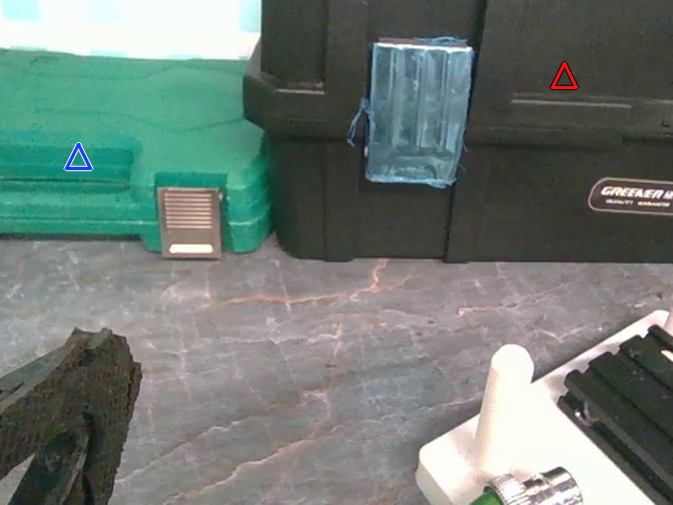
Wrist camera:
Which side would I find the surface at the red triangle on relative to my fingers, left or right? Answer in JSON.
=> {"answer": "right"}
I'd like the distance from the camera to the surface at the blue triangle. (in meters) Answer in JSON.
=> {"answer_m": 0.331}
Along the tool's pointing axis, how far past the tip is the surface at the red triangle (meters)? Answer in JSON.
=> {"answer_m": 0.213}
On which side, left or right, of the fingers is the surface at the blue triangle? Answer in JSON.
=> {"answer": "left"}
